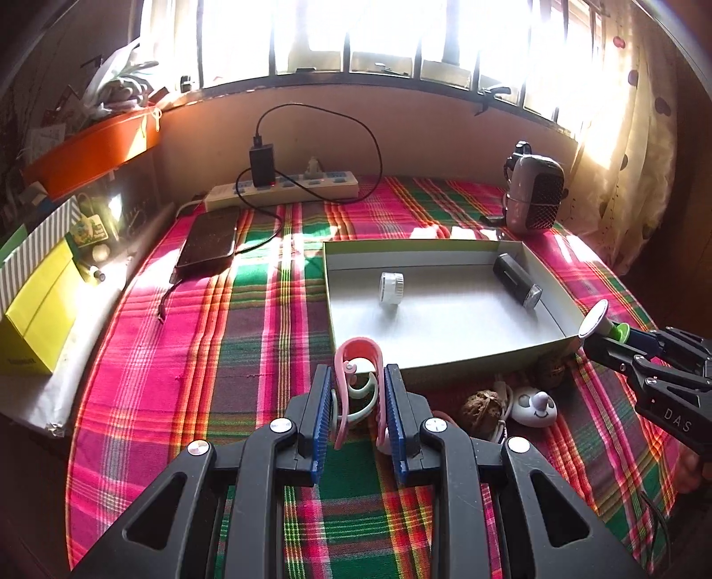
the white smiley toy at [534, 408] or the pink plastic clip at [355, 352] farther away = the white smiley toy
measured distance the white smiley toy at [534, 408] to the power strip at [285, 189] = 42.4 cm
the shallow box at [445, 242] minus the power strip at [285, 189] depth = -12.2 cm
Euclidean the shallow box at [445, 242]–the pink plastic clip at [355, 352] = 20.1 cm
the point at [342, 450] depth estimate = 15.6 cm
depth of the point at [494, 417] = 14.5 cm
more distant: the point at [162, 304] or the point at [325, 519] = the point at [162, 304]
